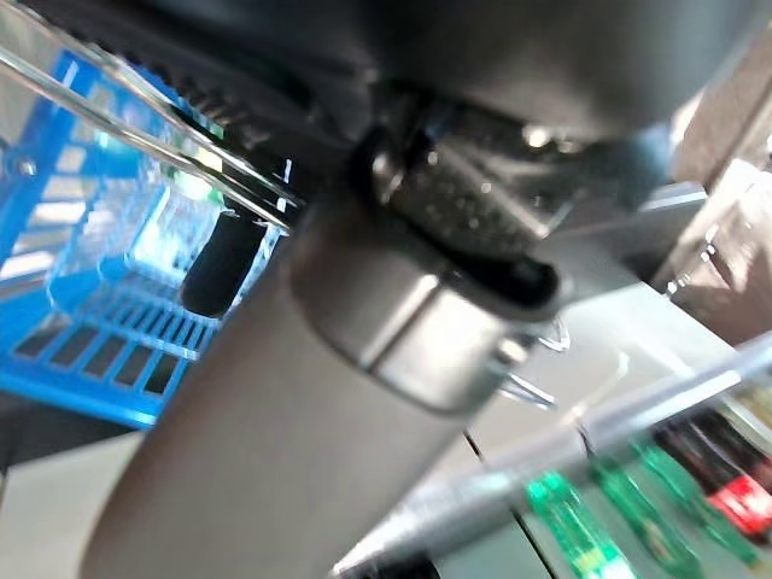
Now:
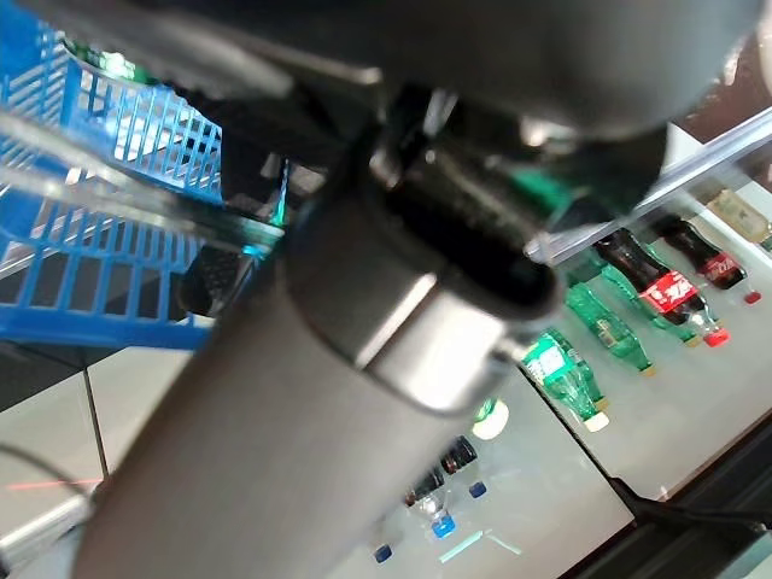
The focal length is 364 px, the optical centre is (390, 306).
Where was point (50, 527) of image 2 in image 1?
out of view
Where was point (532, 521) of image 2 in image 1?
out of view
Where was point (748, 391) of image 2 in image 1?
out of view
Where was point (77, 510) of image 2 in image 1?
out of view
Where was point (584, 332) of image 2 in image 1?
[626, 531]
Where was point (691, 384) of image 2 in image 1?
out of view
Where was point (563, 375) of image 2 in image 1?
out of view
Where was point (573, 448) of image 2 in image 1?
out of view
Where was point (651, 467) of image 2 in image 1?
out of view
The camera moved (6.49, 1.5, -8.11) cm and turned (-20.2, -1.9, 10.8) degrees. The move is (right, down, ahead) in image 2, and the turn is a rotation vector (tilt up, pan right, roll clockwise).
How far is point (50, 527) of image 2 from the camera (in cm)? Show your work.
Same point in image 1: out of view, so can't triangulate
Depth ≈ 45.2 cm
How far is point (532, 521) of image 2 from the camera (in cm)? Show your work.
Same point in image 1: out of view, so can't triangulate
Depth ≈ 65.4 cm
